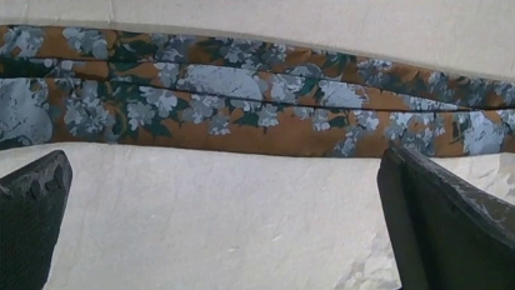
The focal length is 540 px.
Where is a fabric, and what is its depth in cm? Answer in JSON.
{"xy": [6, 86], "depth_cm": 21.8}
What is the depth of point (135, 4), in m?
0.27
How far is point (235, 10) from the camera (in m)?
0.30
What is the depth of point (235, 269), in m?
0.33
